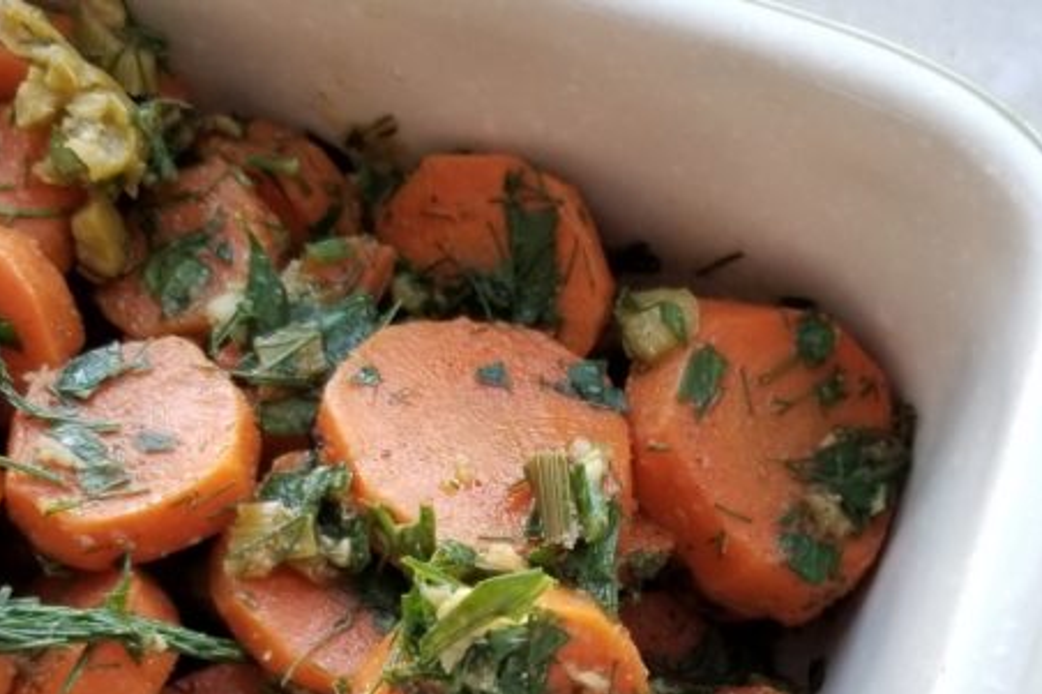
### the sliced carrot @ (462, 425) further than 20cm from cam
Yes.

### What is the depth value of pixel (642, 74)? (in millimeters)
It's about 336mm away.

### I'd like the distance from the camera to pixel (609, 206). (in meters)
0.356m from the camera.

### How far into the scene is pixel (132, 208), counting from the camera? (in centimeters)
Roughly 34.8cm.

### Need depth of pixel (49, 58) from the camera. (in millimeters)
Roughly 333mm from the viewpoint.

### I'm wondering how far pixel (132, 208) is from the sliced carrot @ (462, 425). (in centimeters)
approx 4.7cm

